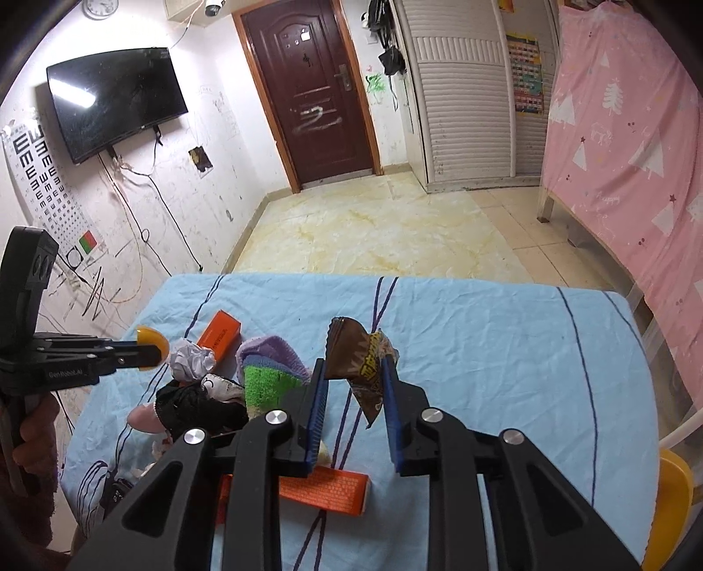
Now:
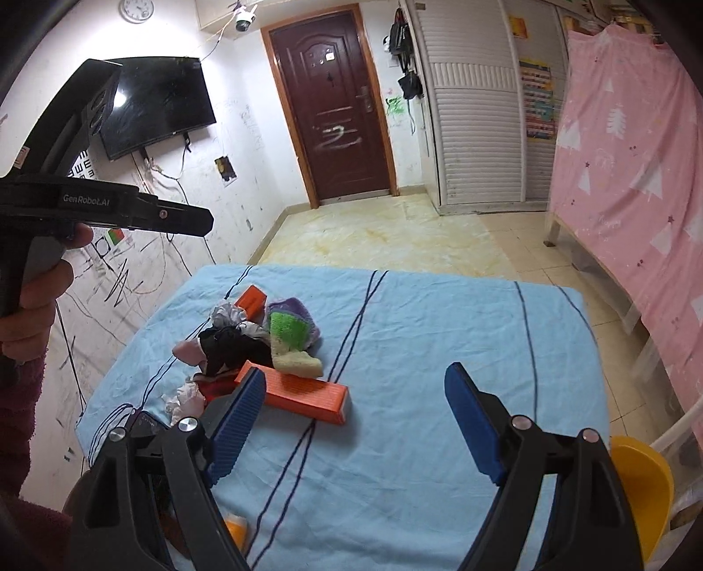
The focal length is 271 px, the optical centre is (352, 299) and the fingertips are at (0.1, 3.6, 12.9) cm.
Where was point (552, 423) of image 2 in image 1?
[609, 476]
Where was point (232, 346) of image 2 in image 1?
[198, 417]
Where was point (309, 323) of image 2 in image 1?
[299, 376]
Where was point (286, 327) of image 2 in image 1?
[267, 390]
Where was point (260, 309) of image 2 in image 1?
[233, 346]
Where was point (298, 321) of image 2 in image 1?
[284, 376]
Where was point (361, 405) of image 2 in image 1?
[386, 486]
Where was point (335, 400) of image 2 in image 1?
[353, 499]
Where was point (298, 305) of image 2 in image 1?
[282, 347]
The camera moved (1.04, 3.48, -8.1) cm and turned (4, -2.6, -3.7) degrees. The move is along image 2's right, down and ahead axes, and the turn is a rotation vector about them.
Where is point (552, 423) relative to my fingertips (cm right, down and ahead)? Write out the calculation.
In image 1: (609, 476)
Lens distortion: too large to triangulate
Depth by eye ≈ 14.4 cm
Right of the camera ≈ 14.9 cm
Down from the camera ≈ 9.3 cm
From the fingertips = (right, down, depth) - fingertips = (14.9, 9.3, 14.4) - (0.1, 3.6, 12.9) = (14.8, 5.7, 1.5) cm
Would the fingertips close on that exact spot? no
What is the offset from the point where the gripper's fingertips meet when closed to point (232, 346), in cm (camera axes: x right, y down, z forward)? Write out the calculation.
In image 1: (198, 417)
Lens distortion: too large to triangulate
Depth by eye ≈ 21.2 cm
Right of the camera ≈ -10.2 cm
Down from the camera ≈ 4.1 cm
From the fingertips = (right, down, depth) - fingertips = (-10.2, 4.1, 21.2) - (0.1, 3.6, 12.9) = (-10.3, 0.5, 8.3) cm
Would the fingertips close on that exact spot? no
